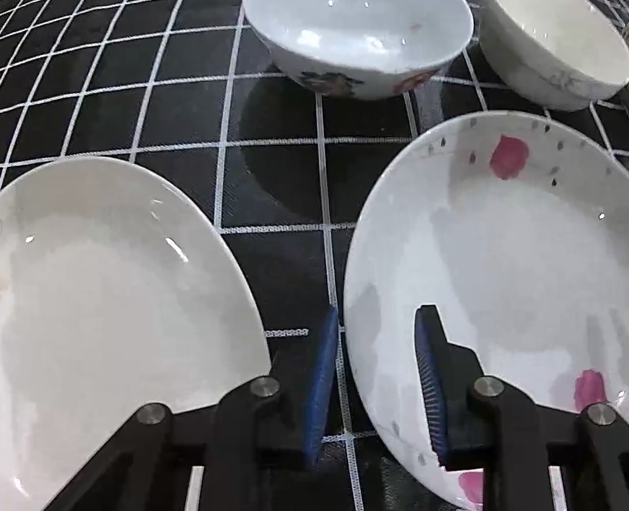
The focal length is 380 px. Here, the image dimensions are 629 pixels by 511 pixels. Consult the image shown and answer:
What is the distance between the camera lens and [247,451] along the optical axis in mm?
64

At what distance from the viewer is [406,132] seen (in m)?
0.188

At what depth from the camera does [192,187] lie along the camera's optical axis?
17.4 centimetres

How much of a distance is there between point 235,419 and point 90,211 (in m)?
0.120

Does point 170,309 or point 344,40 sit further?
point 344,40

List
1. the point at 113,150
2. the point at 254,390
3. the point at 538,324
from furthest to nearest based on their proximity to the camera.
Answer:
the point at 113,150 > the point at 538,324 > the point at 254,390

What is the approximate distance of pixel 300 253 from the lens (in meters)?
0.166

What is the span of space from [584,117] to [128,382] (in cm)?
31.3

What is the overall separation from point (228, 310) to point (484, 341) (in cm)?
10.8

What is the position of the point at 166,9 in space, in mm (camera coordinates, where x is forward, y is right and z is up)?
(212, -114, 167)

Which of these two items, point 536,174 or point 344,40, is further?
point 344,40

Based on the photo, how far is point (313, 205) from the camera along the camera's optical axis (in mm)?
173

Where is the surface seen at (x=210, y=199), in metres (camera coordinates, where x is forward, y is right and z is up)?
(0.172, -0.049, 0.025)

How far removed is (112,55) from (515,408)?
27.2 cm

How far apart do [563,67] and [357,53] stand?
0.114 meters

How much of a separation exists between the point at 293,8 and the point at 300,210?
0.359 feet

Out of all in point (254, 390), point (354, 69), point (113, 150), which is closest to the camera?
point (254, 390)

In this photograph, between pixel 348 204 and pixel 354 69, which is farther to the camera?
pixel 348 204

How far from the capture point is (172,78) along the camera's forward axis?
0.632 ft

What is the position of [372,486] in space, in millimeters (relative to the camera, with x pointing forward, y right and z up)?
(136, 20, -98)

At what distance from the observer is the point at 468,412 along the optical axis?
0.073 meters

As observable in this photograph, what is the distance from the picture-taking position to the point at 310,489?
0.136m

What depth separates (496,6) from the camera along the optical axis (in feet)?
0.499
